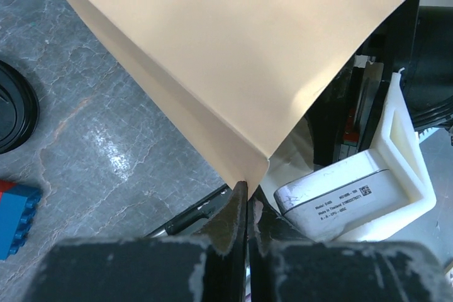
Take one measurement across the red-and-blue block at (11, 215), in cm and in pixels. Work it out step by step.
Real size ≈ 6.9 cm
Edges: (11, 182), (11, 254)
Size in pixels = 254 - 182 = 72 px
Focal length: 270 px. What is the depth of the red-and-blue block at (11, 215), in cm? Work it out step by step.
Distance = focal length · real size / size in pixels = 270 · 6.9 / 72 = 25.9 cm
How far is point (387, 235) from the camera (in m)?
0.09
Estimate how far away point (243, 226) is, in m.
0.09
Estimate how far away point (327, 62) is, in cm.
10.0
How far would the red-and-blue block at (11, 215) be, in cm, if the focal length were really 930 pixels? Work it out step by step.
Distance = focal length · real size / size in pixels = 930 · 6.9 / 72 = 89.1 cm
